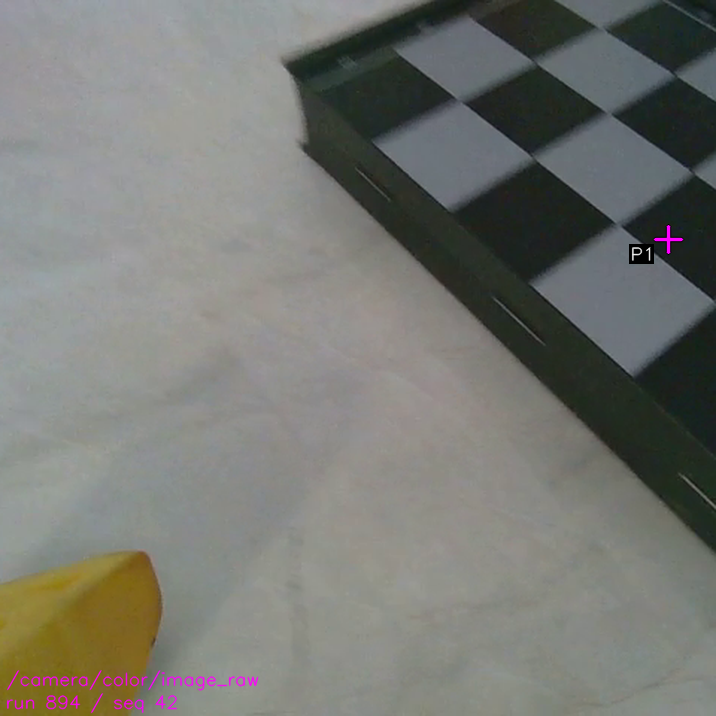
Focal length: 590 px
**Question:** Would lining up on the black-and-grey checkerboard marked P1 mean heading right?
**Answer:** yes

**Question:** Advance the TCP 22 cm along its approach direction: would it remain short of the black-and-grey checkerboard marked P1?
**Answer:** no

